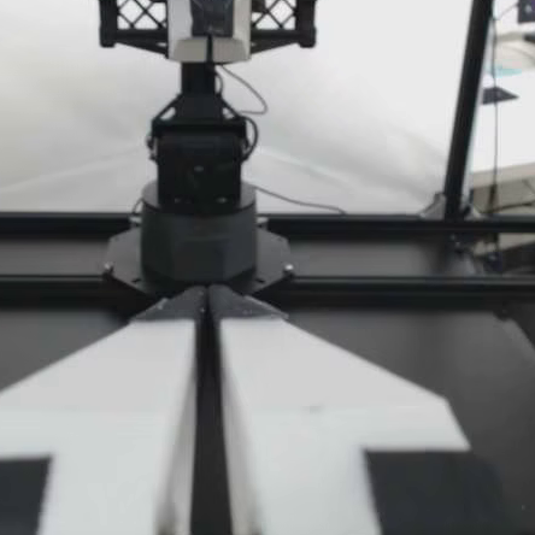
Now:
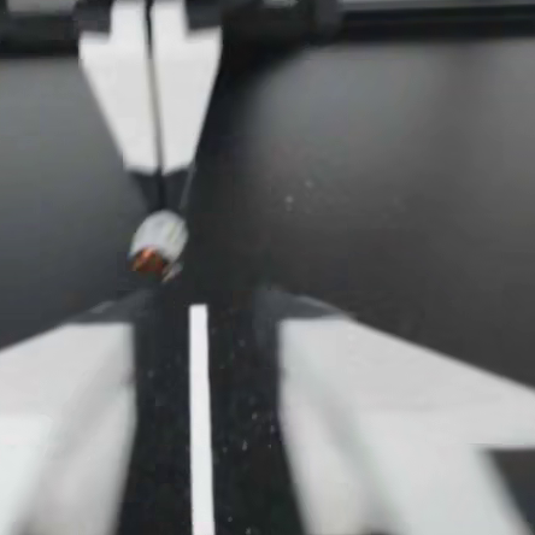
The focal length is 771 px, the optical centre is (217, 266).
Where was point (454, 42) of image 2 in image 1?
[418, 314]
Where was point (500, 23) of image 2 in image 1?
[457, 298]
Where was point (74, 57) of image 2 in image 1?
[94, 311]
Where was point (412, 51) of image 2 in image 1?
[382, 320]
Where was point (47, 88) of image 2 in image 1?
[70, 338]
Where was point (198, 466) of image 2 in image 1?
out of view
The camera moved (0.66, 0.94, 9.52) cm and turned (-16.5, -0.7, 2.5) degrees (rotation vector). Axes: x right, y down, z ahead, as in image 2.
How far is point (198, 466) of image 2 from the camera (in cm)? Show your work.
Same point in image 1: out of view, so can't triangulate
Depth by eye ≈ 36.5 cm
